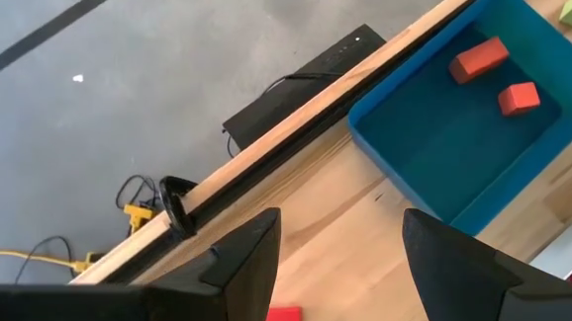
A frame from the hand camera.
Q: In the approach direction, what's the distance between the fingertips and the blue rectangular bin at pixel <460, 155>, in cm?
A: 28.8 centimetres.
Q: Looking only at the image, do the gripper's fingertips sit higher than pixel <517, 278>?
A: Yes.
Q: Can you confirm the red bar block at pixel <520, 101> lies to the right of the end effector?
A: Yes.
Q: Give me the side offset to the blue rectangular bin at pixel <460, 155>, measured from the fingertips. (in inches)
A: Right 6.6 inches.
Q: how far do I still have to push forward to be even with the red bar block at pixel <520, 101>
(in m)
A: 0.293 metres.
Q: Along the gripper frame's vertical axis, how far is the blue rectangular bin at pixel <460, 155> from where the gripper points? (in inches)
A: Down 2.6 inches.
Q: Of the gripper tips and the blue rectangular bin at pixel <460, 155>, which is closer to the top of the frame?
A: The blue rectangular bin at pixel <460, 155>.
